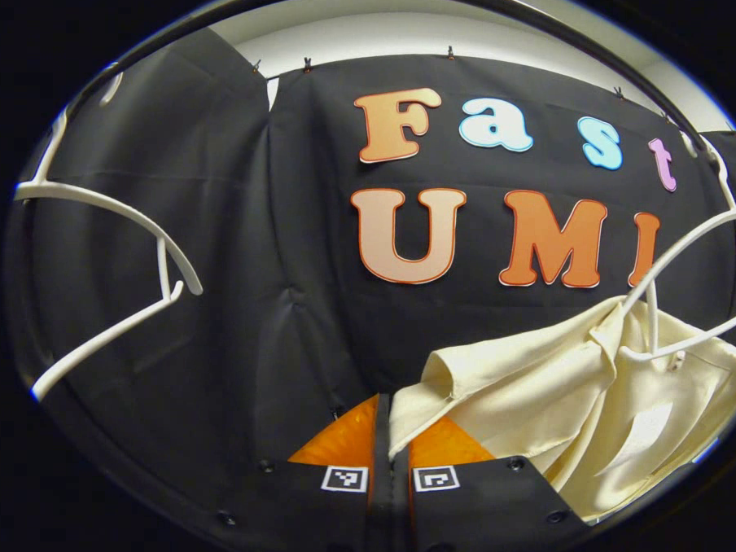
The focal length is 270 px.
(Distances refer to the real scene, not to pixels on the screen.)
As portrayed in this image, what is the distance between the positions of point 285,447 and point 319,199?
35.59 inches

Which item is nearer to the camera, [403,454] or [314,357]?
[403,454]

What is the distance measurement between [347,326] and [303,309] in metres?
0.162

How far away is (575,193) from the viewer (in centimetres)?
51.1

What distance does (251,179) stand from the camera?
644 millimetres

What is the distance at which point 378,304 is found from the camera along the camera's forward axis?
0.772 metres

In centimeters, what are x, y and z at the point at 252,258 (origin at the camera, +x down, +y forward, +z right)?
(-5.3, 65.1, -31.1)

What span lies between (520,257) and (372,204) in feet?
1.427

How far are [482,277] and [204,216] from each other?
28.13 inches

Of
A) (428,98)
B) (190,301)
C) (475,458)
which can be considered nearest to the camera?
(475,458)

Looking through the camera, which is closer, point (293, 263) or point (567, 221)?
point (567, 221)

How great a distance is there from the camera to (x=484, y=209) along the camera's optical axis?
0.611 m

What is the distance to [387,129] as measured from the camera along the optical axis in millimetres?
660

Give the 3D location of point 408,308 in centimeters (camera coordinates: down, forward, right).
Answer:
(10.6, 73.9, 11.6)

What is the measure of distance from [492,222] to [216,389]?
844mm

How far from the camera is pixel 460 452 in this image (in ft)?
0.255

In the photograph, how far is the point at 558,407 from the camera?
136mm

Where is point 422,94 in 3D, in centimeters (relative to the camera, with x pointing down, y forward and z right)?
(-66.0, 62.7, 15.8)

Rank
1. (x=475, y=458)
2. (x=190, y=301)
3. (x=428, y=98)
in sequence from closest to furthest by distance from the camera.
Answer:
(x=475, y=458), (x=190, y=301), (x=428, y=98)

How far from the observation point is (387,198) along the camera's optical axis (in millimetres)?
684

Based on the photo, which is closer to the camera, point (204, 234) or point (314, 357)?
point (204, 234)

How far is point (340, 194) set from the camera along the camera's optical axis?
737 millimetres

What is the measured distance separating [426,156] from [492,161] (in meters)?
0.186
